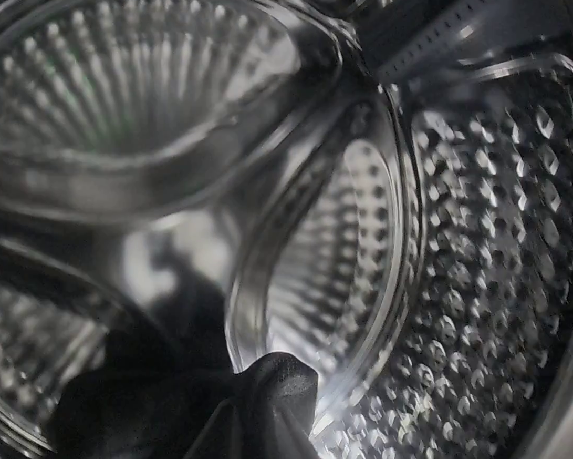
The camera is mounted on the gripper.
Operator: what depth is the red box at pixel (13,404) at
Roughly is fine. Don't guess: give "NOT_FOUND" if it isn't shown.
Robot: NOT_FOUND
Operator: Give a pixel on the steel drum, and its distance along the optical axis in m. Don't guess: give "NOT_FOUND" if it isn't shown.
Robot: (478,221), 0.22 meters
